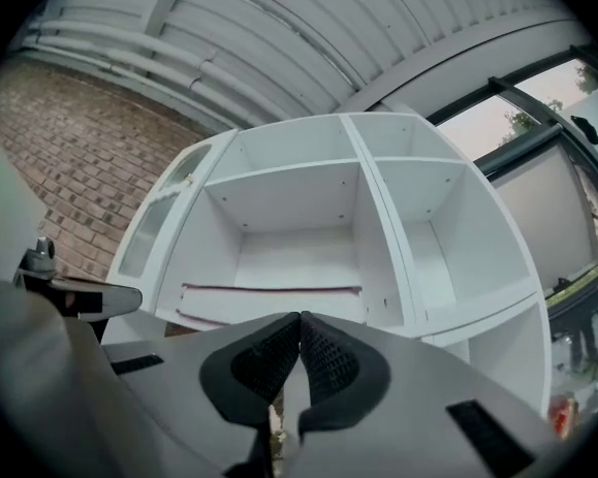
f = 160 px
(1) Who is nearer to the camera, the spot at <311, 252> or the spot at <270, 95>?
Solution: the spot at <311, 252>
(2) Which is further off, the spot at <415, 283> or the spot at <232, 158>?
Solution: the spot at <232, 158>
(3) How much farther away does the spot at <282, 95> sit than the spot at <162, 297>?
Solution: 100.3 cm
